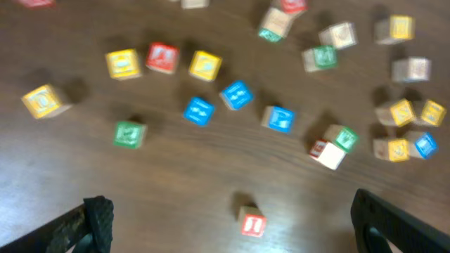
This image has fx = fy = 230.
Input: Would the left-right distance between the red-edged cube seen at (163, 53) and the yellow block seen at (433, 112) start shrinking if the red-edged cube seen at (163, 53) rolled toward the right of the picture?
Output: yes
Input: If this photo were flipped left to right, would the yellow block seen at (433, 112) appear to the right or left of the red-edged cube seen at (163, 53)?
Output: left
